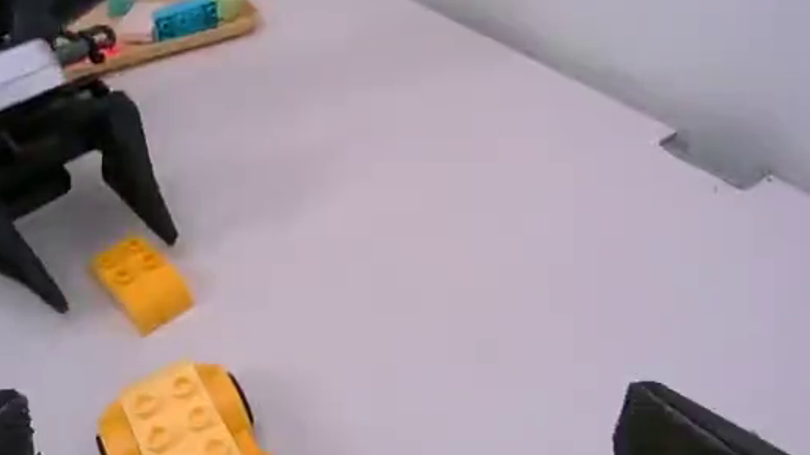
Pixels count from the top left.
Would lining up on the small yellow block @ 149,289 mean heading right?
[A] Yes
[B] No
[B]
How far is the small yellow block @ 149,289 from me, looking through this camera?
[A] 0.19 m
[B] 0.32 m
[B]
